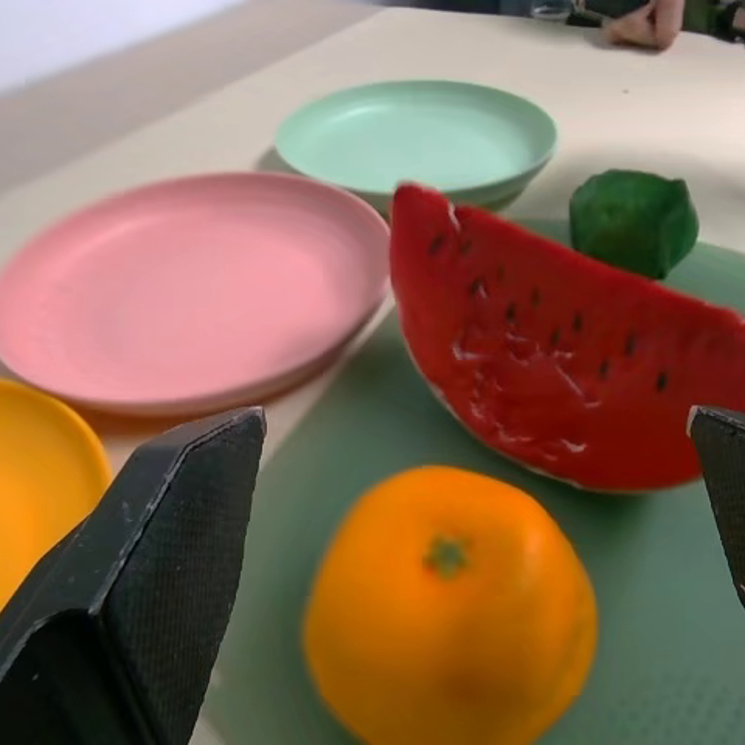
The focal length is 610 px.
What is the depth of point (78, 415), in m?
0.258
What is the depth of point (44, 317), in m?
0.317
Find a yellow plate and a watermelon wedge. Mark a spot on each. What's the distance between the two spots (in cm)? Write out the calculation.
Yellow plate: pixel (16, 466), depth ~ 23.7 cm
Watermelon wedge: pixel (575, 363), depth ~ 20.2 cm
Difference across the image ~ 21.4 cm
Depth difference = 23.7 - 20.2 = 3.5 cm
Straight-line distance = sqrt(difference across the image**2 + depth difference**2) = sqrt(21.4**2 + 3.5**2) = 21.7 cm
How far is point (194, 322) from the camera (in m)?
0.311
